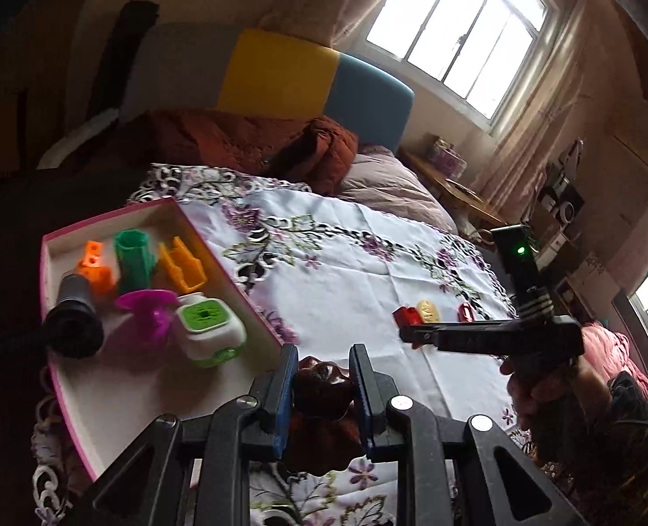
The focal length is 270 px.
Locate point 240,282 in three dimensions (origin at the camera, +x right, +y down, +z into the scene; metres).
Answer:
(-0.096, 0.022, 0.296)

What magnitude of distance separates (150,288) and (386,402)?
0.253 meters

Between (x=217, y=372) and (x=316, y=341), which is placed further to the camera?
(x=316, y=341)

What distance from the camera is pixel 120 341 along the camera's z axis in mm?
180

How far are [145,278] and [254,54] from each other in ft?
2.884

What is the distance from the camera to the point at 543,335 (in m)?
0.134

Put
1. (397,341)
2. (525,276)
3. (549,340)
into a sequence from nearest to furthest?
(549,340) → (525,276) → (397,341)

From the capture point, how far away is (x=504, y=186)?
1434mm

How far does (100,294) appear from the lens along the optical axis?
0.650 ft

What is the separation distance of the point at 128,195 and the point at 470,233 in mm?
1351

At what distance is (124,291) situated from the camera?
0.697 feet

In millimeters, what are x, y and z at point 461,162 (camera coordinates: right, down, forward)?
(801, -603, 1353)

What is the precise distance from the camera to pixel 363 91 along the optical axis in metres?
0.879

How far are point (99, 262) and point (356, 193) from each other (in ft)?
2.054

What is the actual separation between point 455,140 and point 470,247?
3.565 feet

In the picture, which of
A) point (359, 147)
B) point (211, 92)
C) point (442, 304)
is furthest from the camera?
point (359, 147)

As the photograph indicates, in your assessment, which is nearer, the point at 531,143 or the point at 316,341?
the point at 316,341

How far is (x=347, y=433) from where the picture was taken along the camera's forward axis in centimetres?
10.5

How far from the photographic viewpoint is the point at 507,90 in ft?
4.040

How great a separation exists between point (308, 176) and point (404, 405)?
678mm

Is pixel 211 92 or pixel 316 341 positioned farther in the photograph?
pixel 211 92

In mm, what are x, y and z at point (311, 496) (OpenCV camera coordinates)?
(-10, 178, 148)

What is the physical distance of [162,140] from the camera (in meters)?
0.550
